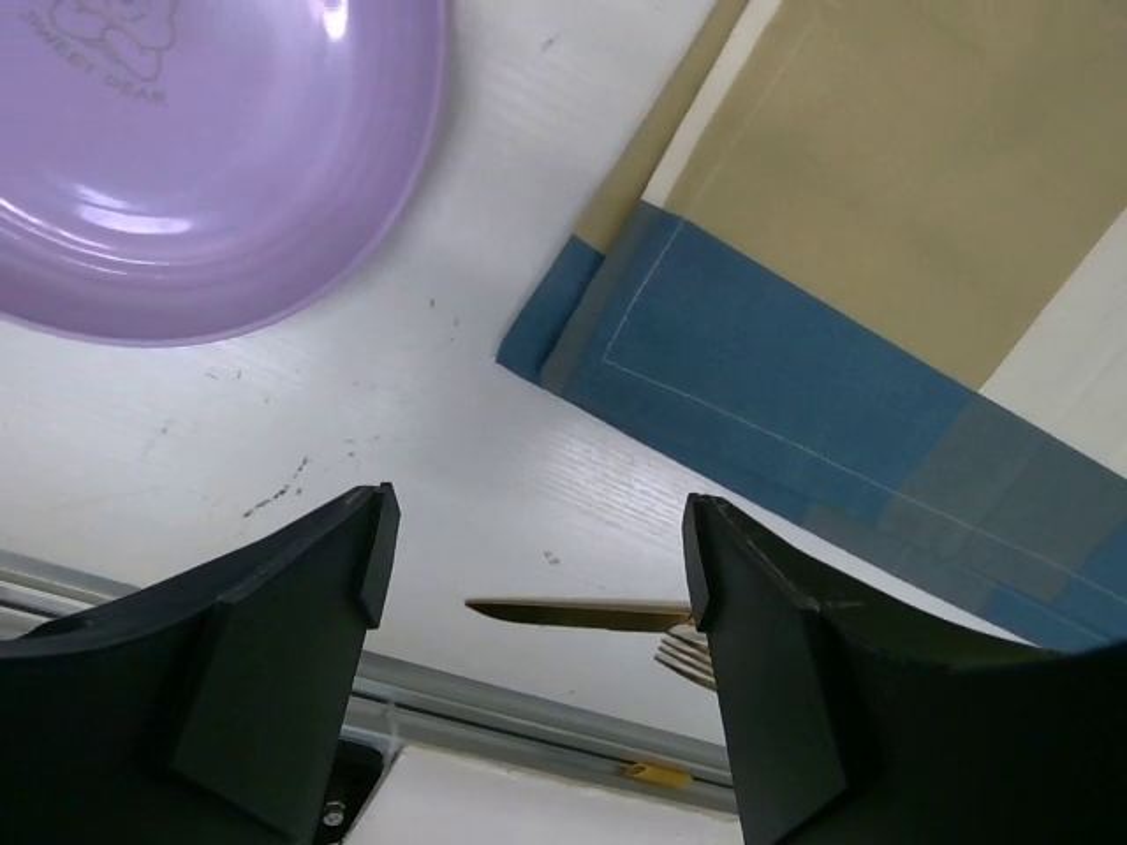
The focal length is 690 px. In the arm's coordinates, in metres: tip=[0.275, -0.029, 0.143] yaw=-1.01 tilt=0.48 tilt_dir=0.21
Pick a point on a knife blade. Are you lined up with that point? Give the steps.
Knife blade: pixel (571, 611)
Spot straight below the gripper: (491, 329)
Offset right in the image ~ 0.033 m
Offset up in the image ~ -0.146 m
Image right, in the arm's axes = (cos(yaw), sin(yaw)) = (cos(-1.01), sin(-1.01)) = (0.532, -0.847)
Image up, in the arm's axes = (-sin(yaw), cos(yaw)) = (0.847, 0.532)
Move = offset right * image right + offset up * image up = 0.033 * (0.532, -0.847) + (-0.146) * (0.847, 0.532) = (-0.106, -0.106) m
Goal = tip + move = (0.275, -0.029) + (-0.106, -0.106) = (0.169, -0.135) m
Length of the move = sqrt((-0.106)**2 + (-0.106)**2) = 0.150 m
Lined up (within 0.02 m)? 0.150 >= 0.02, so no
